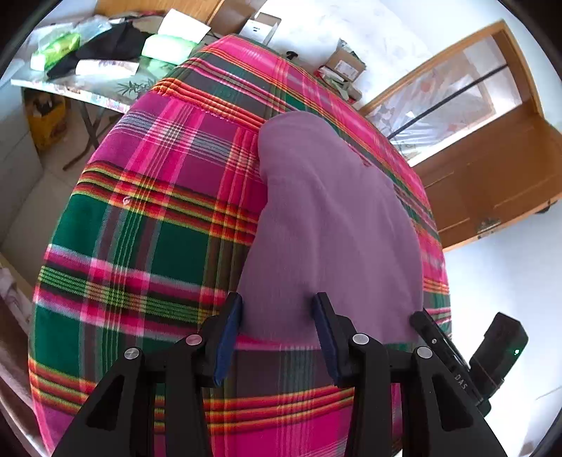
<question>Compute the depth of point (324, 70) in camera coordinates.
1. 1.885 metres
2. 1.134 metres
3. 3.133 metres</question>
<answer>2</answer>
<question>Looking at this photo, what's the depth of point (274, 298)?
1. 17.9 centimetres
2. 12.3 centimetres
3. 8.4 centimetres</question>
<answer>2</answer>
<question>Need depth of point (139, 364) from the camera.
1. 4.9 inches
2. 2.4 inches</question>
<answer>2</answer>
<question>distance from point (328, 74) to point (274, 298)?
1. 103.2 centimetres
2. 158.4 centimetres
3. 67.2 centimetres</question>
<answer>2</answer>
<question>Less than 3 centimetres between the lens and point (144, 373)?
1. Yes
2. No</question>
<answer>2</answer>
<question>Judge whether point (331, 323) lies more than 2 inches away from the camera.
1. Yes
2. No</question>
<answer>1</answer>
